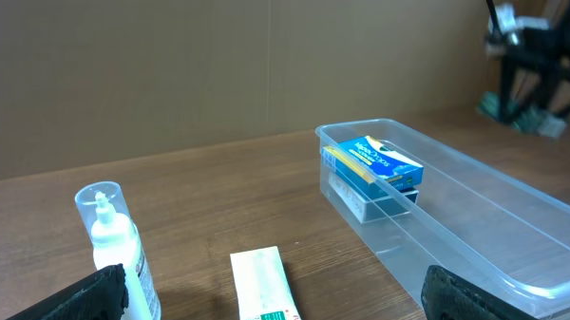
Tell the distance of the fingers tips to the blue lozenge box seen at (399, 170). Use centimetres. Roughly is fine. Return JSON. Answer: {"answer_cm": 32}
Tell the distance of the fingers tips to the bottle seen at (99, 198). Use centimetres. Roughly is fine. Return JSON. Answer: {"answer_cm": 16}
